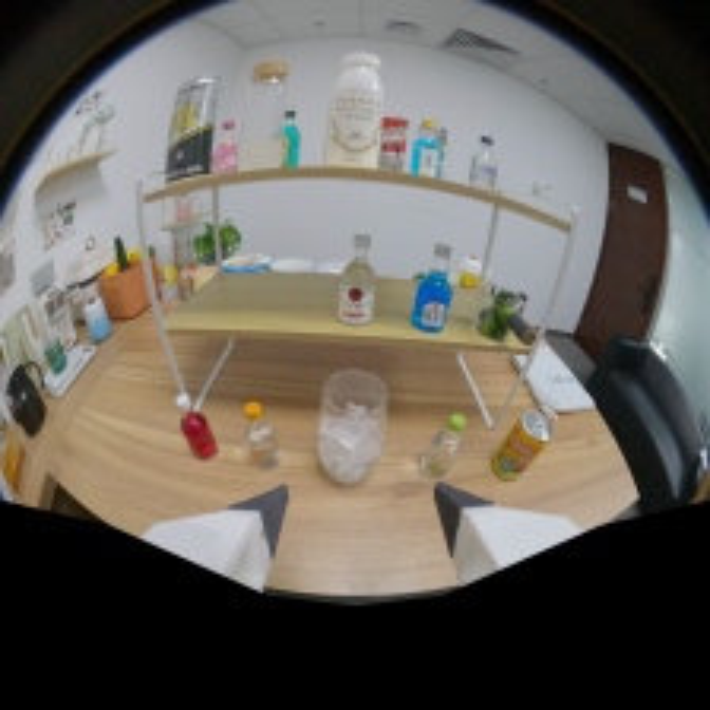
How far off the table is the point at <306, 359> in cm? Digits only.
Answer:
0.0
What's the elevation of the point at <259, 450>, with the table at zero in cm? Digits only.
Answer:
4.5
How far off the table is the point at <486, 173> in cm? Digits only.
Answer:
36.2
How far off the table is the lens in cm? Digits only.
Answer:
30.9
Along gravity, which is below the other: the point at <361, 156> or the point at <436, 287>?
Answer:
point at <436, 287>
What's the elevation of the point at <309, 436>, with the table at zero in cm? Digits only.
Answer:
0.0
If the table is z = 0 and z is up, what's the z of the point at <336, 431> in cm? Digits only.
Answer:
10.6
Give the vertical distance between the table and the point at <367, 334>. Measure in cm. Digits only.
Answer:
15.8
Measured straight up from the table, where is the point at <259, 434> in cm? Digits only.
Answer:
6.8
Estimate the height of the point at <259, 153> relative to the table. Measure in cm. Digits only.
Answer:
34.5
